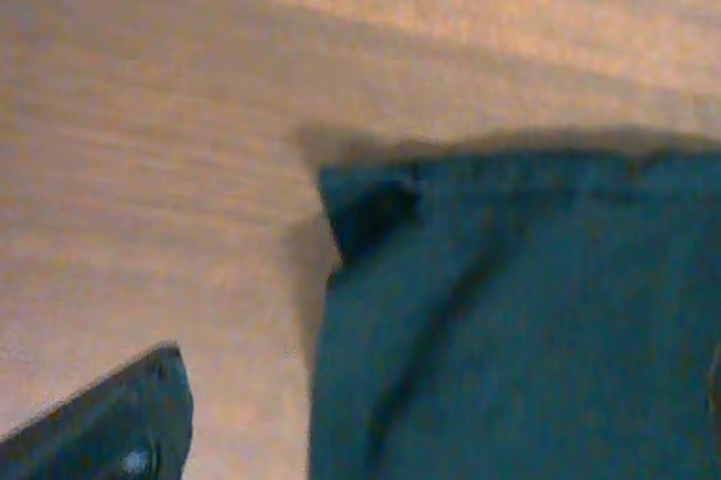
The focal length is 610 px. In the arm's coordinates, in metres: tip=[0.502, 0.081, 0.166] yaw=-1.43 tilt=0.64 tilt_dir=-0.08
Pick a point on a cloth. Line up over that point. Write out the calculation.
Cloth: pixel (550, 279)
Where the gripper would land: (382, 303)
Gap right in the picture ≈ 0.077 m
Gap up in the picture ≈ 0.011 m
Picture right, in the arm's axes = (cos(yaw), sin(yaw)) = (cos(-1.43), sin(-1.43)) = (0.140, -0.990)
Picture up, in the arm's axes = (-sin(yaw), cos(yaw)) = (0.990, 0.140)
Move = gap right × picture right + gap up × picture up = 0.077 × (0.140, -0.990) + 0.011 × (0.990, 0.140) = (0.022, -0.075) m
New position = tip + move = (0.502, 0.081) + (0.022, -0.075) = (0.524, 0.006) m
Length of the move = √(0.022² + (-0.075)²) = 0.078 m
Lined up already (within 0.02 m)? 0.078 ≥ 0.02, so no
